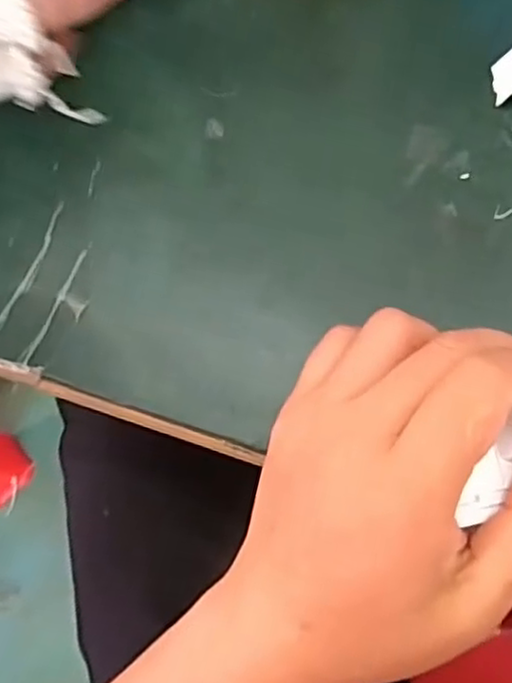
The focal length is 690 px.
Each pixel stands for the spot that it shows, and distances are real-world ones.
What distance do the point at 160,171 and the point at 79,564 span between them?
0.920 feet

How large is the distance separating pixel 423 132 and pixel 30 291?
0.18m

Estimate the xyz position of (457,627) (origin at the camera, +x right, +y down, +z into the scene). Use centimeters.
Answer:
(5.8, 8.1, 19.6)

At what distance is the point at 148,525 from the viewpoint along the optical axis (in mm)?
442

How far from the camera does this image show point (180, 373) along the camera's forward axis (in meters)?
0.30

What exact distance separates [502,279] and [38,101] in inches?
8.49

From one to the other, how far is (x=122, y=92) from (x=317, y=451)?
20.9 cm

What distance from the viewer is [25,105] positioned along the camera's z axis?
316 mm

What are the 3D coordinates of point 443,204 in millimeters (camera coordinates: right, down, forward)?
(83, -61, 292)

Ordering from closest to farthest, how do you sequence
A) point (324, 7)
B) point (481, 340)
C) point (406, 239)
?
point (481, 340) < point (406, 239) < point (324, 7)

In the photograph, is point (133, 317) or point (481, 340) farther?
point (133, 317)

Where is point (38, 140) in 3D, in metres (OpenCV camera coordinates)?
(-0.095, -0.092, 0.330)

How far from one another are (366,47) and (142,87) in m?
0.11

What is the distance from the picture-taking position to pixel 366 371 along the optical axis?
215 millimetres

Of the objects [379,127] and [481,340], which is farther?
[379,127]

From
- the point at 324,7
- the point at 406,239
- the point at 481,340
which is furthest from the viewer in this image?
the point at 324,7

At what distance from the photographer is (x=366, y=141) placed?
30.3 centimetres

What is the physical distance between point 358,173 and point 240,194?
5.3 centimetres

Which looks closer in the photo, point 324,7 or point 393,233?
point 393,233

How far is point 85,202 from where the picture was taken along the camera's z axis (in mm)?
323

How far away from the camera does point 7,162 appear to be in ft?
1.09

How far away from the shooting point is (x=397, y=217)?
29.5cm

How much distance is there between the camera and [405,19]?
1.041ft
